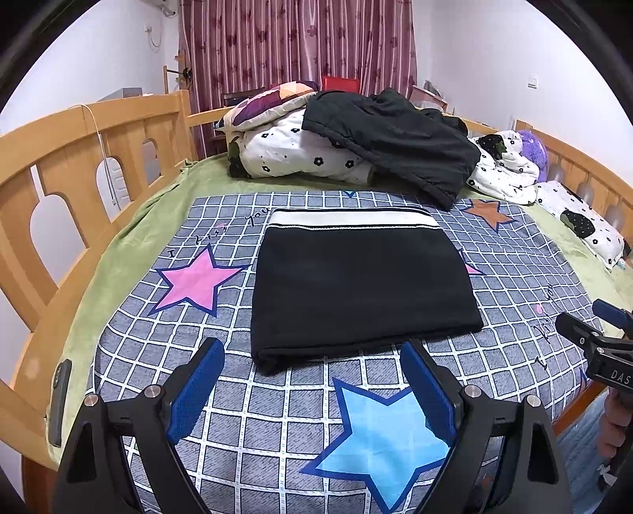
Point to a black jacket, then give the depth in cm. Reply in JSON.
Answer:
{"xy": [396, 138], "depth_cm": 55.2}

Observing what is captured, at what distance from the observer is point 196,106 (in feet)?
5.796

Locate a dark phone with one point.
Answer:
(59, 399)

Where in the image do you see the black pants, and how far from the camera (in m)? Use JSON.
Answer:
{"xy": [355, 284], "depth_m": 0.324}

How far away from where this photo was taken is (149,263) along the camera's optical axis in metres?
0.422

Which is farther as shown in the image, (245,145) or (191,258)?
(245,145)

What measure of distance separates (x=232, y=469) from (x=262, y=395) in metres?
0.091

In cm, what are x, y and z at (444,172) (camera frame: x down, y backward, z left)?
(-27.8, -55.2, -36.0)

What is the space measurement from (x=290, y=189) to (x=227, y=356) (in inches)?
21.18

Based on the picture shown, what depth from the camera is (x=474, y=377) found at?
23.6 cm

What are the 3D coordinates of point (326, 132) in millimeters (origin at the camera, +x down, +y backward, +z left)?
(-373, -560, -37)

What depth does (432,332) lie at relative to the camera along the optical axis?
27.7 centimetres

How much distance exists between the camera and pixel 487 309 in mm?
320

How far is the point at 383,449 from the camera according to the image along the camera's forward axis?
186mm

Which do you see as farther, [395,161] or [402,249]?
[395,161]

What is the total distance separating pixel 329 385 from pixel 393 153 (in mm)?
578

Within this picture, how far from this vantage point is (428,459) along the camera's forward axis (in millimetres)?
171

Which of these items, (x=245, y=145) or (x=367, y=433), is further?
(x=245, y=145)

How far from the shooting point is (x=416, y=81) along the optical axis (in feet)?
6.016

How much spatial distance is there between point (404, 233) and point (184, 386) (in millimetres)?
395
